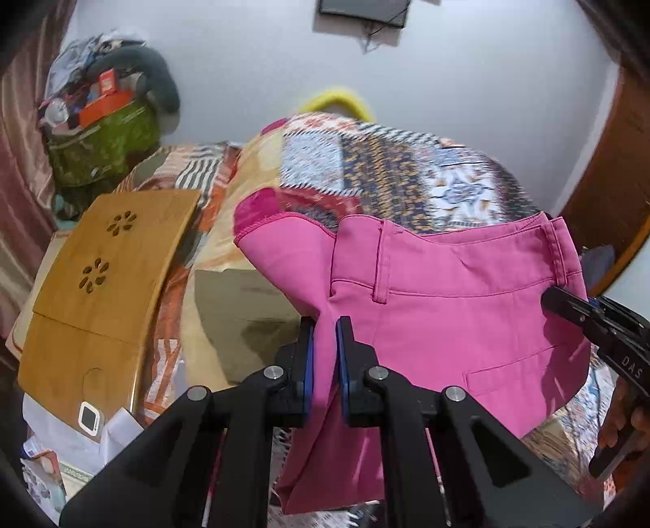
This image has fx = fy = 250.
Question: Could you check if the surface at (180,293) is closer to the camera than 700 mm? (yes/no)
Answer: Yes.

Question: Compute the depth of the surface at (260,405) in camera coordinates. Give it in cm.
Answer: 6.1

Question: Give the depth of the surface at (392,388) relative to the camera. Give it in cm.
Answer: 6.7

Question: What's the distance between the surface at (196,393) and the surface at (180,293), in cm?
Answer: 35.2

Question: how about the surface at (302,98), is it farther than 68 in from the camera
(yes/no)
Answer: No.

